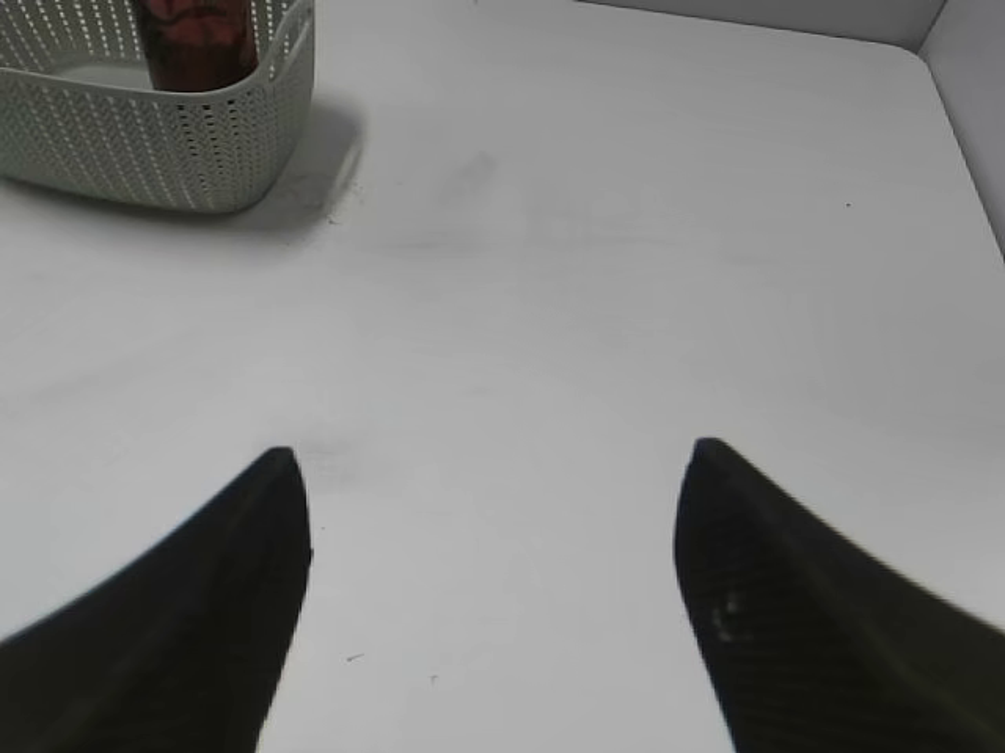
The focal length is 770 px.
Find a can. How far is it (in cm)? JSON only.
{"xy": [195, 40], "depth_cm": 37.6}
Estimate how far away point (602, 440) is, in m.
0.365
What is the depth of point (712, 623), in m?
0.108
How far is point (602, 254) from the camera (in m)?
0.446
